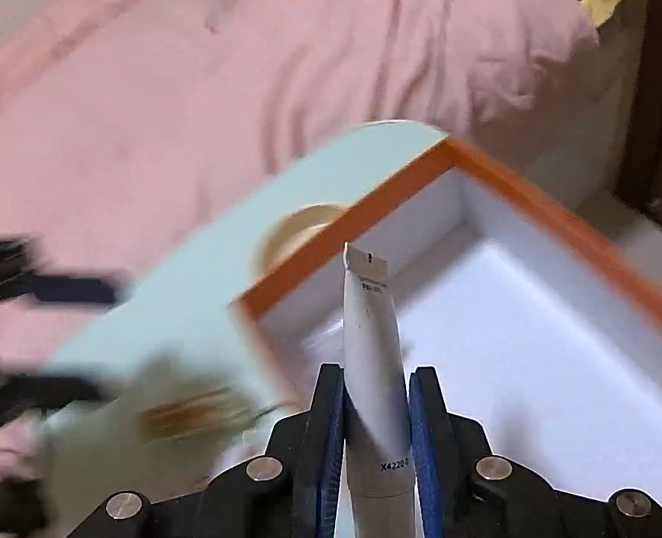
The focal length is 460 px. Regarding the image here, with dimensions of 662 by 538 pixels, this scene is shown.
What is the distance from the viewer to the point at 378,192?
0.695 ft

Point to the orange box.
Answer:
(637, 272)

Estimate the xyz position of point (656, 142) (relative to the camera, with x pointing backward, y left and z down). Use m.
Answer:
(-0.636, -0.563, -0.224)

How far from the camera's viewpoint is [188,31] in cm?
78.0

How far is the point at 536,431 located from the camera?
180 mm

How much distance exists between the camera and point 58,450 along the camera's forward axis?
26.6 cm

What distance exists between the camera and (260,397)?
0.782 feet

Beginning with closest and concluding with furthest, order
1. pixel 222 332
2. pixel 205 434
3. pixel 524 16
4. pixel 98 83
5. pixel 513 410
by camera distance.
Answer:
pixel 513 410
pixel 205 434
pixel 222 332
pixel 524 16
pixel 98 83

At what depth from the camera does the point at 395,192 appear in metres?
0.214

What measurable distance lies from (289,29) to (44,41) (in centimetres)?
102.5

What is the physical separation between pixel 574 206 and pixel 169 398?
831mm

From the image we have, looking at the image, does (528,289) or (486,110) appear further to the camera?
(486,110)

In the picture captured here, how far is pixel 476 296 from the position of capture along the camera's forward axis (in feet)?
0.731

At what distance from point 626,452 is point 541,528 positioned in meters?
0.142

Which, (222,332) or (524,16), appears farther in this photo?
(524,16)

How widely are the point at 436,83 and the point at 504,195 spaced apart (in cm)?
32.6

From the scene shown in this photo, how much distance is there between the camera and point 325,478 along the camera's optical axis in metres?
0.077

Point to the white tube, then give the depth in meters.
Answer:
[376, 399], 0.103 meters

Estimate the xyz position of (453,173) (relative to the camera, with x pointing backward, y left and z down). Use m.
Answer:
(-0.213, -0.058, -0.046)
